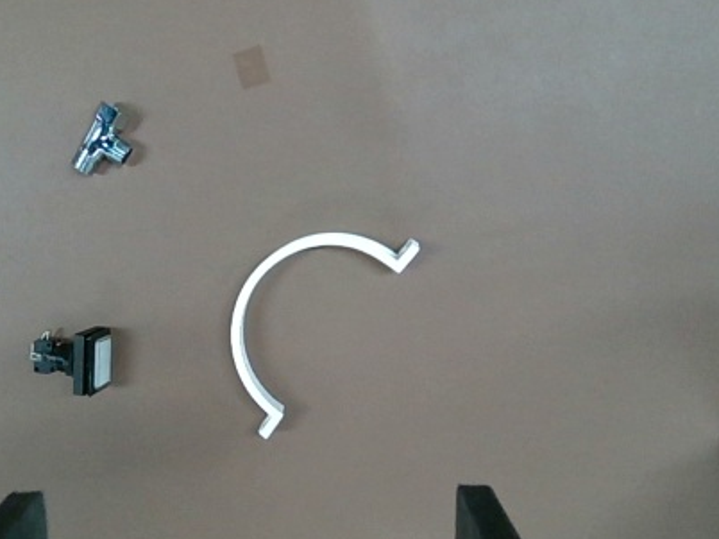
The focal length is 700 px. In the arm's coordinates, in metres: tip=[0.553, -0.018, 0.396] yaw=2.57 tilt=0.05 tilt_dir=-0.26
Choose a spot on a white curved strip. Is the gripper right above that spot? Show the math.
White curved strip: at (322, 240)
Where the gripper would land: (308, 266)
Offset right in the picture ≈ 0.012 m
Offset up in the picture ≈ 0.022 m
Picture right, in the arm's axes = (cos(yaw), sin(yaw)) = (cos(2.57), sin(2.57)) = (-0.841, 0.541)
Picture up, in the arm's axes = (-sin(yaw), cos(yaw)) = (-0.541, -0.841)
Move = offset right × picture right + offset up × picture up = 0.012 × (-0.841, 0.541) + 0.022 × (-0.541, -0.841) = (-0.022, -0.012) m
Target = tip + move = (0.553, -0.018) + (-0.022, -0.012) = (0.531, -0.030) m
Length of the move = √((-0.022)² + (-0.012)²) = 0.025 m
Lined up (within 0.02 m)? 0.025 ≥ 0.02, so no
